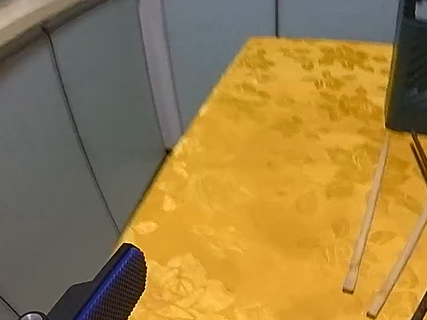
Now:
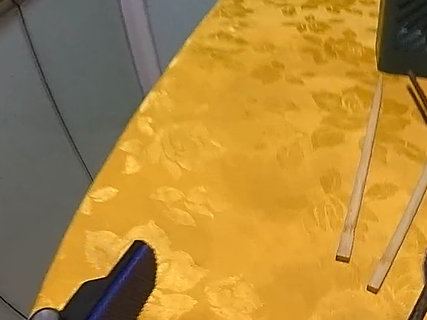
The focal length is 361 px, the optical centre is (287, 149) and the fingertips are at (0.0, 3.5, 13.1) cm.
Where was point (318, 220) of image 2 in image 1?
[329, 259]
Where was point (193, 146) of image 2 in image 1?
[224, 190]
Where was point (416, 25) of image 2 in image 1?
[422, 88]
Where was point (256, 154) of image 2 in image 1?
[277, 201]
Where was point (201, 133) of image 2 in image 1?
[230, 180]
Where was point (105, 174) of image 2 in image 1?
[145, 210]
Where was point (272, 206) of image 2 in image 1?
[290, 245]
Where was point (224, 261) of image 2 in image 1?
[251, 289]
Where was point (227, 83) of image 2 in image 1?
[251, 134]
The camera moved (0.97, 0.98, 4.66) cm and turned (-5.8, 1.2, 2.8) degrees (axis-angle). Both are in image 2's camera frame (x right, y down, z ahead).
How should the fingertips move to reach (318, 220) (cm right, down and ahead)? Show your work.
Same point in image 1: (329, 259)
Lens distortion: small
Corrected for the turn = (329, 259) rotated by (5.8, -1.2, -2.8) degrees = (325, 218)
Shift in x = 325 - 318 = 7 px, too small to triangulate
Depth ≈ 21.0 cm
Right of the camera = (x - centre x) * depth / focal length = (318 - 287) * 21.0 / 361 = 1.8 cm
Down from the camera = (y - centre y) * depth / focal length = (220 - 149) * 21.0 / 361 = 4.1 cm
Offset = (right, down, depth) - fingertips = (1.8, 4.1, 21.0) - (0.0, 3.5, 13.1) = (1.8, 0.6, 7.9) cm
Is that point where the fingertips would close? no
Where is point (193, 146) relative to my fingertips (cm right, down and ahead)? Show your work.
Same point in image 1: (224, 190)
Lens distortion: small
Corrected for the turn = (224, 190) rotated by (5.8, -1.2, -2.8) degrees = (218, 157)
Shift in x = 218 - 193 = 25 px
Pixels from centre = 218 - 287 = -69 px
Depth = (focal length * move right - pixels from centre * move ahead) / shift = (361 * 0.97 - (-69) * 4.66) / 25 = (350.17 - (-321.54)) / 25 = 671.71 / 25 = 26.9 cm
Right of the camera = (x - centre x) * depth / focal length = (193 - 287) * 26.9 / 361 = -7.0 cm
Down from the camera = (y - centre y) * depth / focal length = (146 - 149) * 26.9 / 361 = -0.2 cm
Offset = (right, down, depth) - fingertips = (-7.0, -0.2, 26.9) - (0.0, 3.5, 13.1) = (-7.0, -3.7, 13.8) cm
Is that point where the fingertips would close? no
